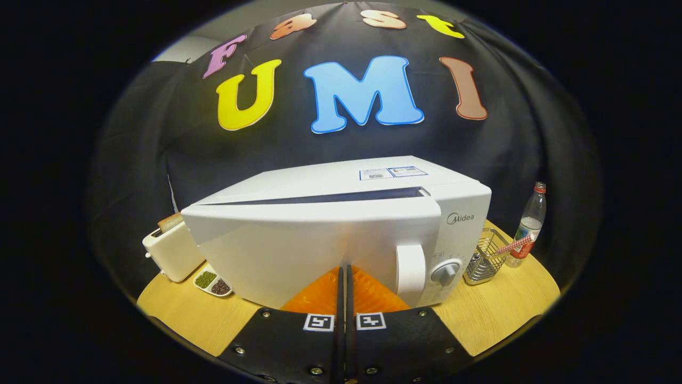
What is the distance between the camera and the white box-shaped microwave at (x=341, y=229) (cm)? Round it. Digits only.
12
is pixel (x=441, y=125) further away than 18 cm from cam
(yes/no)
yes
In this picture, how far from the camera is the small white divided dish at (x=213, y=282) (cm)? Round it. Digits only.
29
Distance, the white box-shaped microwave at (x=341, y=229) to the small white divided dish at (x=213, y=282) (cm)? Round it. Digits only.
43
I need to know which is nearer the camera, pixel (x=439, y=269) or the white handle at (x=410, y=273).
white handle at (x=410, y=273)
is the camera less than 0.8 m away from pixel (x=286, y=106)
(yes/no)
yes
